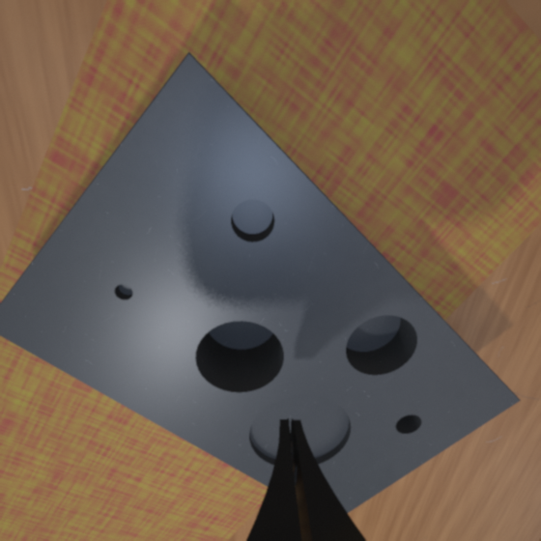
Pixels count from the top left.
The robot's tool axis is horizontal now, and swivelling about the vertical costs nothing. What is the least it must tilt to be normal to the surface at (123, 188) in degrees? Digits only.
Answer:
90
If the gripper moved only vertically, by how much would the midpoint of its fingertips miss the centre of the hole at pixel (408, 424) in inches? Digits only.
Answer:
3
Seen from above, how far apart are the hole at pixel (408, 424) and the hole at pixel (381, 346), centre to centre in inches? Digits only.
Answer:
2
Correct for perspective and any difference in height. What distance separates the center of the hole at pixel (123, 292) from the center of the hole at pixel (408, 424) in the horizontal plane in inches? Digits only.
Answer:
6
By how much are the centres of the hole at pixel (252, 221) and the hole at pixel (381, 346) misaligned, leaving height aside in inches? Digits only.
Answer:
3
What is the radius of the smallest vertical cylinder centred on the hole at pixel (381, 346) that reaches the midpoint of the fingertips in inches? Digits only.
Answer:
2
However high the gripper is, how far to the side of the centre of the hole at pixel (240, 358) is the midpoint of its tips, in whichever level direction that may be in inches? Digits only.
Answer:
1
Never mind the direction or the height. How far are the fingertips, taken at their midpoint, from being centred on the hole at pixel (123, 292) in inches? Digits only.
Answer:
3
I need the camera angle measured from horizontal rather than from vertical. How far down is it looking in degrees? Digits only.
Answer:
66
